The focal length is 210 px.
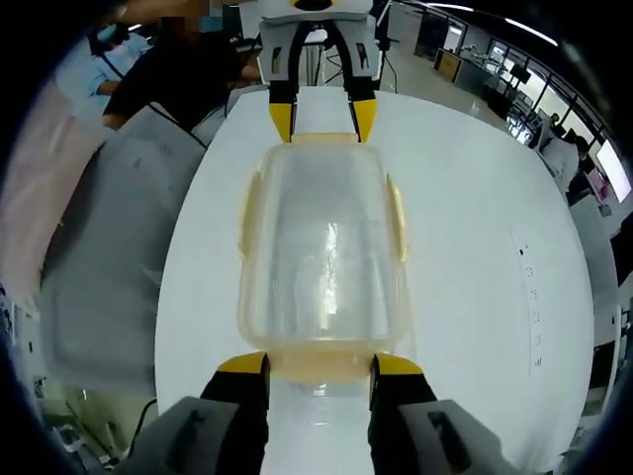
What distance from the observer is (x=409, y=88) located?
172.0 cm

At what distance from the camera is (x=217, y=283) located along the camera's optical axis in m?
0.227

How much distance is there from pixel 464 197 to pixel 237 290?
0.374m

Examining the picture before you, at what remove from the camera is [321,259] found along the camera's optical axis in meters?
0.202

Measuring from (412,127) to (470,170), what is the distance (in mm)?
154

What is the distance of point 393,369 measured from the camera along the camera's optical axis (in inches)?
3.63

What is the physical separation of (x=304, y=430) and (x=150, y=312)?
346mm

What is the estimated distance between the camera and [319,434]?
0.162 meters

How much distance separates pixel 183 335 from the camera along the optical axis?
0.201 meters

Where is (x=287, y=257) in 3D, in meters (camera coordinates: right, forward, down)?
(-0.030, 0.204, 0.003)

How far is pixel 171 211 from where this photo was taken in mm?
372

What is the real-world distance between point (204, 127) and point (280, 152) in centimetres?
70.2

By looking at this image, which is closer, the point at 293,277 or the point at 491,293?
the point at 293,277

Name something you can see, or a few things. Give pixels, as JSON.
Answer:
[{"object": "yellow side latches", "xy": [398, 218]}]

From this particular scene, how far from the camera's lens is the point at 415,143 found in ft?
1.090

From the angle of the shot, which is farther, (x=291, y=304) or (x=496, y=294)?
(x=496, y=294)

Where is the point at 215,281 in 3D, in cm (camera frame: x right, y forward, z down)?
(-12.4, 22.9, 3.2)

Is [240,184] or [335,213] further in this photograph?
[240,184]
